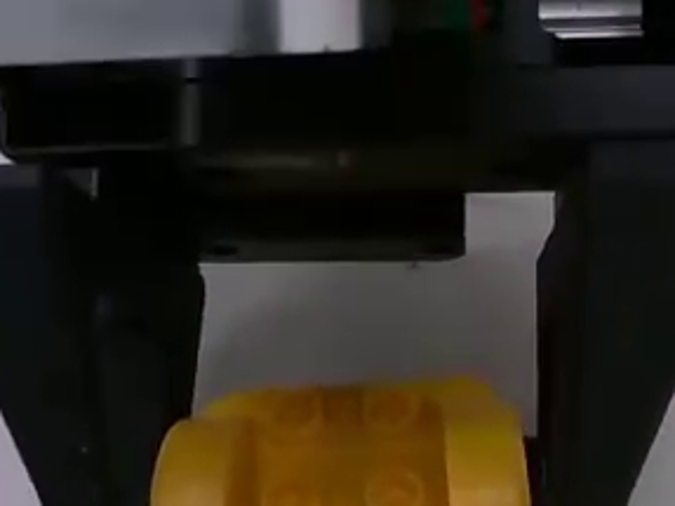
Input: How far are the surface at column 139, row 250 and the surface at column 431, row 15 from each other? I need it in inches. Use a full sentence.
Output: Going straight from the surface at column 139, row 250 to the surface at column 431, row 15 covers 2.3 inches.
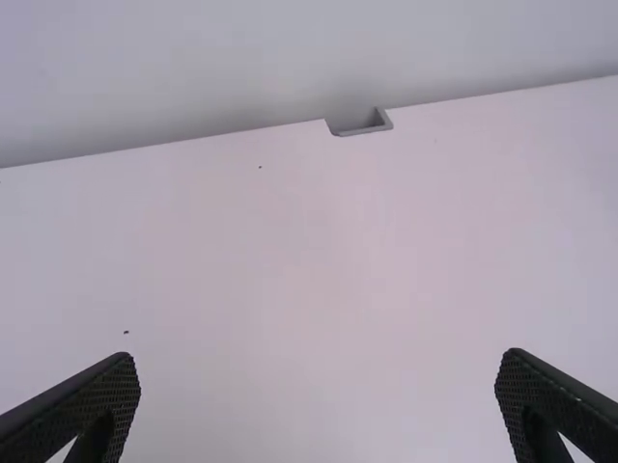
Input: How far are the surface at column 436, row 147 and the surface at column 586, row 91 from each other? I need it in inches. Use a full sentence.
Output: Going straight from the surface at column 436, row 147 to the surface at column 586, row 91 covers 9.1 inches.
